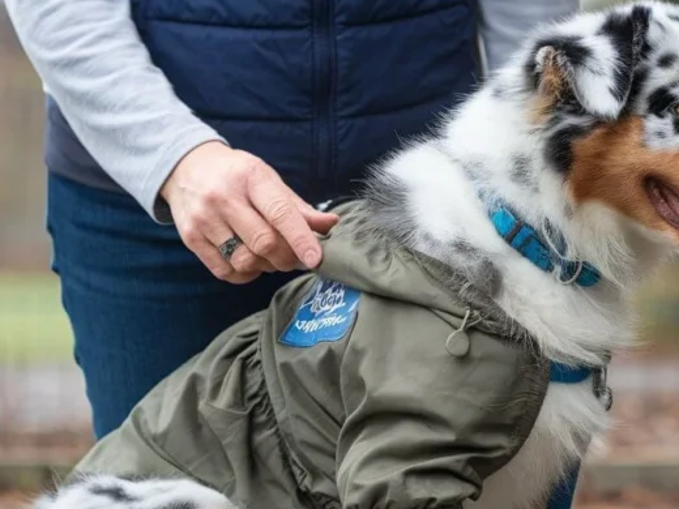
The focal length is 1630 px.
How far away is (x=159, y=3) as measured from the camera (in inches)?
128

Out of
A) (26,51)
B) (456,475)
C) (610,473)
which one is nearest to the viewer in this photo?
(456,475)

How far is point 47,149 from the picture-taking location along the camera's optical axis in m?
3.54

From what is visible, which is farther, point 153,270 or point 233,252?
point 153,270

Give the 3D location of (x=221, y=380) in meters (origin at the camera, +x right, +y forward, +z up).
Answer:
(-0.22, 3.06, -0.24)

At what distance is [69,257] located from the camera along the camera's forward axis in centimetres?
353

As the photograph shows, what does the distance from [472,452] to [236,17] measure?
3.36ft

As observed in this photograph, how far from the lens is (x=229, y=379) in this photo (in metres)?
3.03

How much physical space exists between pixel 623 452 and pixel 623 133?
5.94 m

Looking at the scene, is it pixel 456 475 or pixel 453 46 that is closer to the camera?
pixel 456 475

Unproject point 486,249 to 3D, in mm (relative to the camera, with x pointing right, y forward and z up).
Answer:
(263, 2914, 8)

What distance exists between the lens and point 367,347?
9.20 ft

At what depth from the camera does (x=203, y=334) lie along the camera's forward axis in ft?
11.4

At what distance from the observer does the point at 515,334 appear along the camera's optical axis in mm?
2834

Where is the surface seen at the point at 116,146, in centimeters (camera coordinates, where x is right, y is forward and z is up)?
(-41, 305, 20)

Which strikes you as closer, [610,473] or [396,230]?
[396,230]

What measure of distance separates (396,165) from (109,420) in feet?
3.14

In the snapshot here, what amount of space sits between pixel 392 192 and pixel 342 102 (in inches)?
12.6

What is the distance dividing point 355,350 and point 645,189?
2.11ft

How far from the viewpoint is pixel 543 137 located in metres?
2.98

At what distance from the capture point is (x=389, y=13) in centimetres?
325

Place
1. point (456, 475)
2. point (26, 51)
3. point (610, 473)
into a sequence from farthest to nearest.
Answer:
point (610, 473), point (26, 51), point (456, 475)

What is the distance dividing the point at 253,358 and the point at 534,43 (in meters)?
0.79
